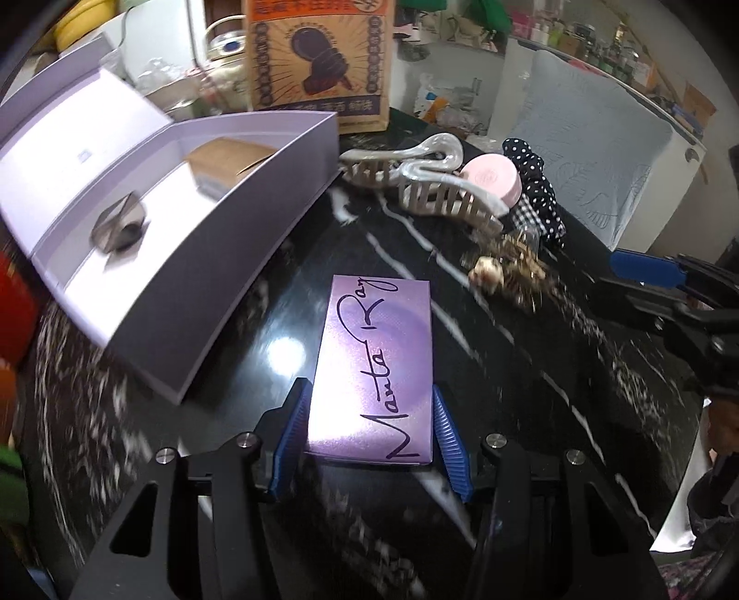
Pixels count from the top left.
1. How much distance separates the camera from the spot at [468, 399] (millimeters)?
~126 mm
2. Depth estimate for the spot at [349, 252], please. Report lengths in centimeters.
~17.6 cm
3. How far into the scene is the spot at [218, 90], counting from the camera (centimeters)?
~28.0 cm
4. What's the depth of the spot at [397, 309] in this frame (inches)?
~5.1 in
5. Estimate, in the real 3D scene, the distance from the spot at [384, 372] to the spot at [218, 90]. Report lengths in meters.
~0.455 m
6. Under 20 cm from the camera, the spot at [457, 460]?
yes
